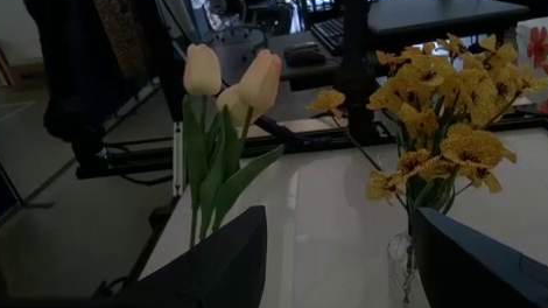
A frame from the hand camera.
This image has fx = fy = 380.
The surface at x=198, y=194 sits 34.9 centimetres from the camera.
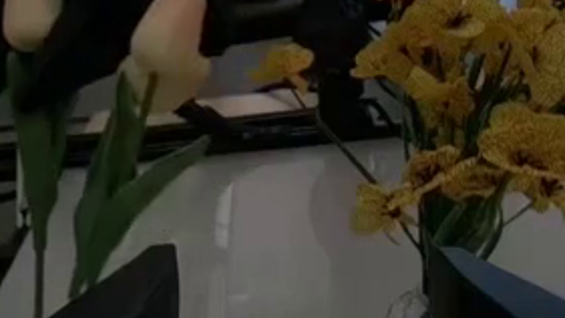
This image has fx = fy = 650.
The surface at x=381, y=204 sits 27.2 centimetres from the camera.
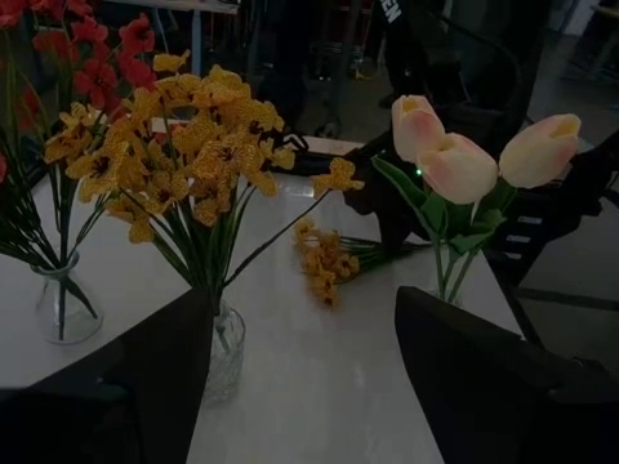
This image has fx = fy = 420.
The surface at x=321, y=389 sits 43.9 centimetres from the camera.
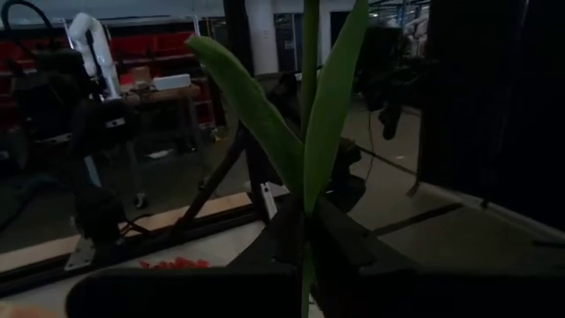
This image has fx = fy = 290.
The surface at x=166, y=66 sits 360.5 centimetres from the camera.
